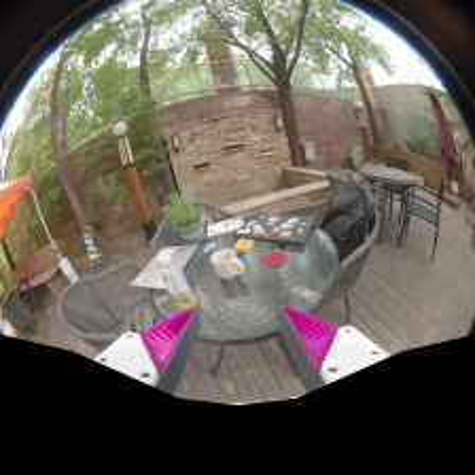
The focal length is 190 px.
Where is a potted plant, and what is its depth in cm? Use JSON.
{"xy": [181, 213], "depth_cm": 91.6}
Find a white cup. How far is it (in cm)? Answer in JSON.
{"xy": [225, 264], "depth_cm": 60.6}
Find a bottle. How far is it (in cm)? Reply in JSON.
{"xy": [174, 283], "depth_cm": 52.2}
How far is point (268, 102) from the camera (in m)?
3.246
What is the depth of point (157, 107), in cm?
232.3
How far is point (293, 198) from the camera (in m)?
2.291
